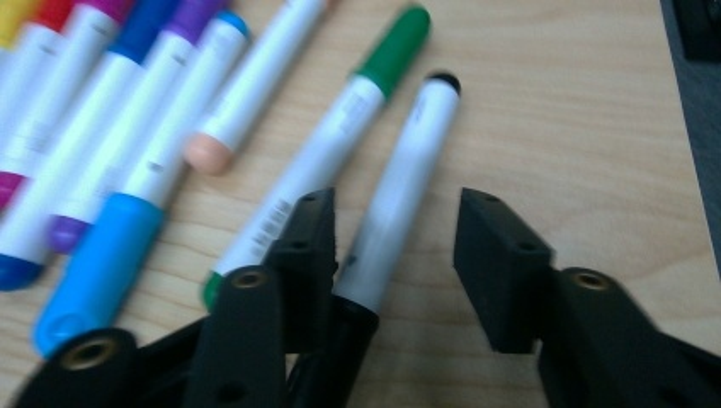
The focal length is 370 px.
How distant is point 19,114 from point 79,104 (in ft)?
0.074

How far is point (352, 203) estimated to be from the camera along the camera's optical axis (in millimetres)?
126

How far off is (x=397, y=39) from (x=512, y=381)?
0.123 metres

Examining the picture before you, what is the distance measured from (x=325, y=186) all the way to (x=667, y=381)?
98 mm

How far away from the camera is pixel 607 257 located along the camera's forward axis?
0.113 meters

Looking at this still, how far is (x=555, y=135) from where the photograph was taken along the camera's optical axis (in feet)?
0.439

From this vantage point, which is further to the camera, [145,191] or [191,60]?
[191,60]

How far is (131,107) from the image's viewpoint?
13.2 cm

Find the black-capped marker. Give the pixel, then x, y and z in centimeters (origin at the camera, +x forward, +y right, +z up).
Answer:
(400, 192), at (11.7, 1.3, 0.3)

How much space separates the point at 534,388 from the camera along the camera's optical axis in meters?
0.099

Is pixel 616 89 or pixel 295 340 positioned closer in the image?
pixel 295 340

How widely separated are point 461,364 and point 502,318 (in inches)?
1.43

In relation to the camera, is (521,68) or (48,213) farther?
(521,68)

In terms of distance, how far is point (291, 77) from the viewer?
0.500 feet

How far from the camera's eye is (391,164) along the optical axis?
4.87 inches

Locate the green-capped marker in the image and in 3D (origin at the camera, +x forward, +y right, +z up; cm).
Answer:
(340, 128), at (12.9, -0.7, 2.6)

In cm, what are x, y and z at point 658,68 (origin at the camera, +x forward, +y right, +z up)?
(14.5, 11.8, 5.3)

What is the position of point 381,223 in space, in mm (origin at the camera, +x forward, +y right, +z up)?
(112, 7, -6)

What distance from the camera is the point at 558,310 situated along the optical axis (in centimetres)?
6.5
